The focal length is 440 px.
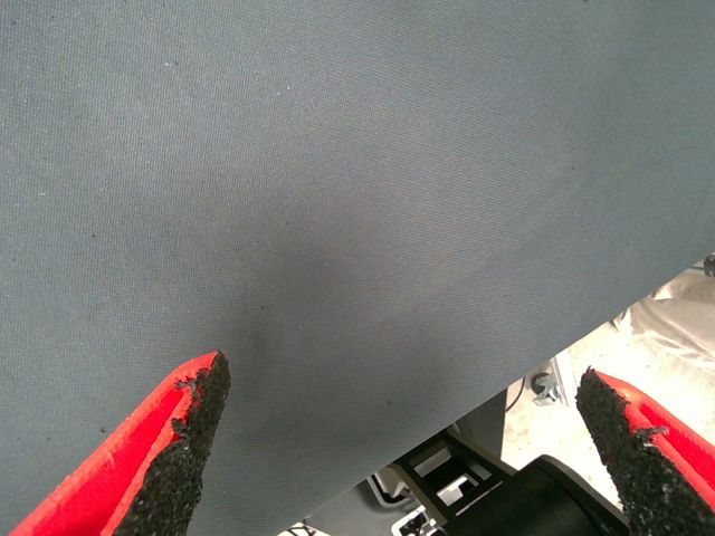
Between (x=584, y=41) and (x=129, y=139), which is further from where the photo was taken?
(x=584, y=41)

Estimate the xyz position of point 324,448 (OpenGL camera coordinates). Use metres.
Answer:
(-0.017, -0.076, -0.187)

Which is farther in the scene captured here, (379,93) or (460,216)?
(460,216)

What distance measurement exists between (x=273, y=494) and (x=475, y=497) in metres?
0.417

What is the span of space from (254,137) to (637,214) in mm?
197

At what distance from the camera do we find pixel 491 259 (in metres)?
0.202

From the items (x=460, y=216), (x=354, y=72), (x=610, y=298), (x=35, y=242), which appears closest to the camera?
(x=35, y=242)

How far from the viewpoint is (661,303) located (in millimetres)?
1029

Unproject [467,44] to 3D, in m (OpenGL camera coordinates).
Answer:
(0.043, 0.096, -0.181)

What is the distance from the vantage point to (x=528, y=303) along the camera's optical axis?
0.213 metres

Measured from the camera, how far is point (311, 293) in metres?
0.175

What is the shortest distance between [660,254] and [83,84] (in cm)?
27.6

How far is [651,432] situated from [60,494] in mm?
95

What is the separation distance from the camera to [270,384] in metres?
0.175

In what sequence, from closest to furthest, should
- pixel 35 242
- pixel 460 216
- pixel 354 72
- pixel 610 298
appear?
pixel 35 242 → pixel 354 72 → pixel 460 216 → pixel 610 298

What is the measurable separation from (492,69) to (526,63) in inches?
0.73

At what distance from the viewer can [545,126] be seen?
20.1cm

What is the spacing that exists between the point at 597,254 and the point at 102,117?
0.225 metres

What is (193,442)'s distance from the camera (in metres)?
0.079

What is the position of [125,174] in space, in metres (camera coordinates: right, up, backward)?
(-0.082, 0.033, -0.147)

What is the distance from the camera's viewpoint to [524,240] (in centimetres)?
20.6

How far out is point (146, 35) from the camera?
0.143 m
